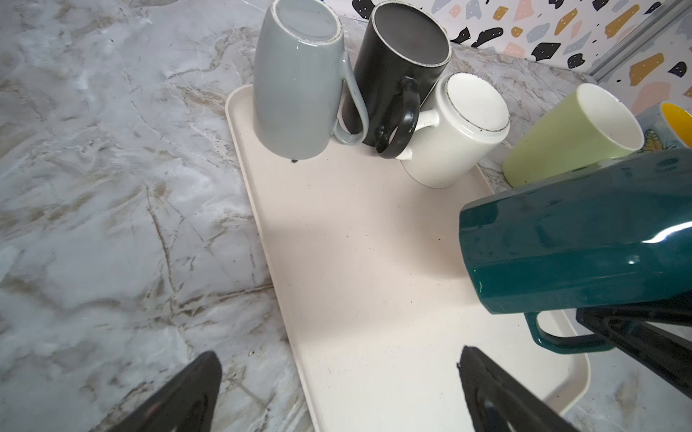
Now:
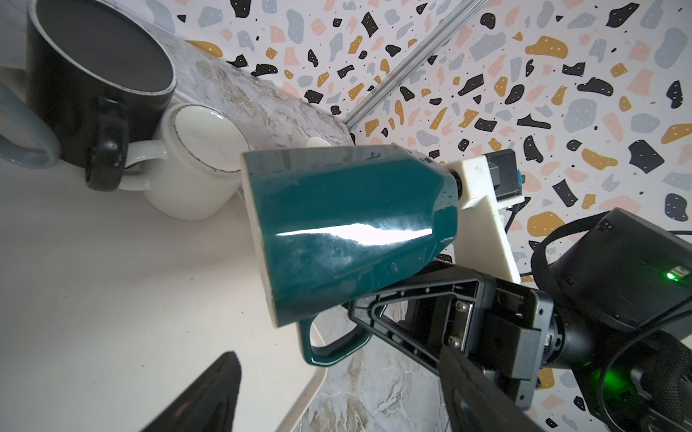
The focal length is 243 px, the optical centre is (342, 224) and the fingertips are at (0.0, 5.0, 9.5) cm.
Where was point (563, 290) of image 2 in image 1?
out of view
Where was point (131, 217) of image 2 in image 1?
[395, 183]
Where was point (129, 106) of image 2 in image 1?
[419, 81]
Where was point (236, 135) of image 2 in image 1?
[496, 95]
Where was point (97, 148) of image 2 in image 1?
[390, 124]
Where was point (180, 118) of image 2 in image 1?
[451, 86]
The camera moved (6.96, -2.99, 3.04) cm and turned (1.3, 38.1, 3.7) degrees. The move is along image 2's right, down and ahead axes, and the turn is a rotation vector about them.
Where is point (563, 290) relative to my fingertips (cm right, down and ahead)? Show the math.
Same point in image 1: out of view, so can't triangulate
Estimated depth ~ 17.2 cm
Right of the camera ~ 15.8 cm
Down from the camera ~ 4.3 cm
From the fingertips = (right, down, depth) - fingertips = (15.8, 4.3, 17.2) - (0.0, 5.0, 9.5) = (15.8, -0.7, 7.7) cm
Between the fingers? no
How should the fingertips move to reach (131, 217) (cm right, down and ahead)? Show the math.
Same point in image 1: (395, 183)
Lens distortion: small
With the camera's turn undone = (395, 183) rotated by (-1.3, -38.1, -3.7) degrees = (222, 188)
Shift in x = 222 - 131 = 91 px
Pixels from centre = 222 - 342 = -120 px
Depth = (focal length * move right - pixels from centre * move ahead) / shift = (243 * 6.96 - (-120) * 3.04) / 91 = (1691.28 - (-364.8)) / 91 = 2056.08 / 91 = 22.6 cm
Right of the camera = (x - centre x) * depth / focal length = (131 - 342) * 22.6 / 243 = -19.6 cm
Down from the camera = (y - centre y) * depth / focal length = (217 - 224) * 22.6 / 243 = -0.7 cm
From the fingertips = (right, down, depth) - fingertips = (-19.6, -0.7, 22.6) - (0.0, 5.0, 9.5) = (-19.6, -5.7, 13.1) cm
Between the fingers? no
